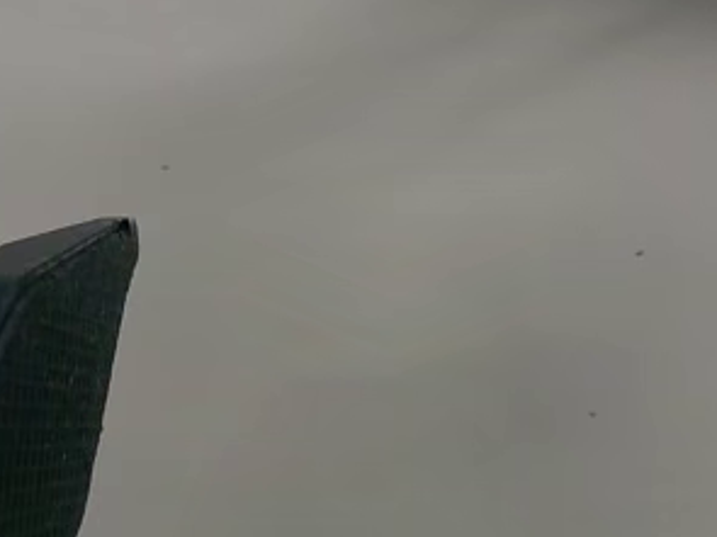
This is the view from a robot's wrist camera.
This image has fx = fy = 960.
Can you tell how far the spot at (339,32) is from the camera?
27 centimetres

how far away is the spot at (616,256) from the camera in this shot
20 centimetres

Estimate how far from the lens the spot at (586,426) is.
17 centimetres

What depth does the camera see the spot at (57,304) at?
8 centimetres

What depth would a depth sensor at the camera report for the spot at (30,290)?
8 centimetres

I want to know how far the spot at (54,249) is from the camera.
9 centimetres

Determine whether the spot at (676,52) is located at a distance greater than 60 centimetres from the camera.
Nope

